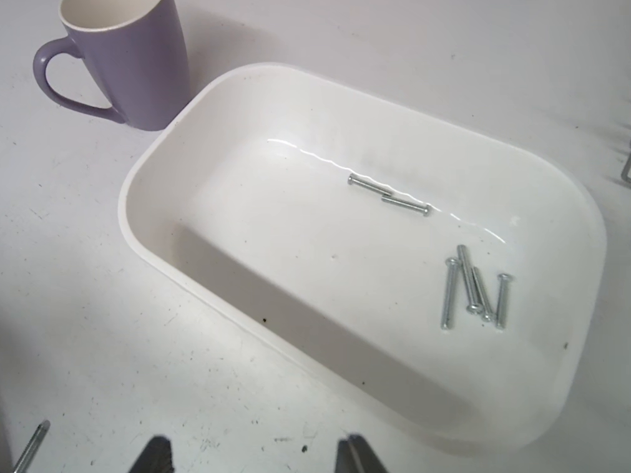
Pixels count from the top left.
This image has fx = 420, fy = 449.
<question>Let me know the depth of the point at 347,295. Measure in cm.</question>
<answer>roughly 27.7cm</answer>
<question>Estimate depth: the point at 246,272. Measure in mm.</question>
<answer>roughly 283mm</answer>
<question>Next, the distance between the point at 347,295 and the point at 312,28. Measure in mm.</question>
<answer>roughly 269mm</answer>
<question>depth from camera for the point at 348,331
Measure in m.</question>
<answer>roughly 0.266m</answer>
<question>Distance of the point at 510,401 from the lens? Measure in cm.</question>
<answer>roughly 25.1cm</answer>
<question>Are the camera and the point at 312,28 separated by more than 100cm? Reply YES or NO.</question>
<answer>NO</answer>
